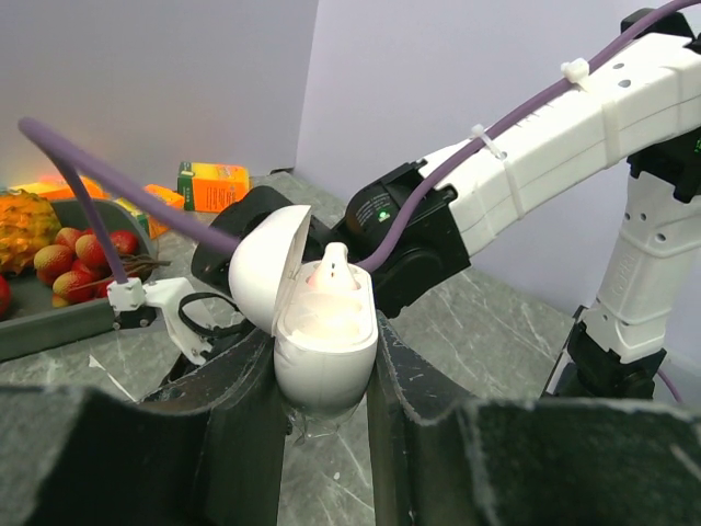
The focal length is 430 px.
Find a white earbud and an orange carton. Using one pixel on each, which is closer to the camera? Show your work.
White earbud: at (332, 274), depth ≈ 12.5 cm
Orange carton: at (210, 186), depth ≈ 77.5 cm
Comparison: 12.5 < 77.5
Closer: white earbud
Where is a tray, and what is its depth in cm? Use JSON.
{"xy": [35, 328], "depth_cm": 44.0}
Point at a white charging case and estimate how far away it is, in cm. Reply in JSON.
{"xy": [324, 329], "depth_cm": 10.3}
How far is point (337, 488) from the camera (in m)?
0.41
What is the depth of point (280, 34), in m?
0.85
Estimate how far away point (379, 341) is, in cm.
10.9
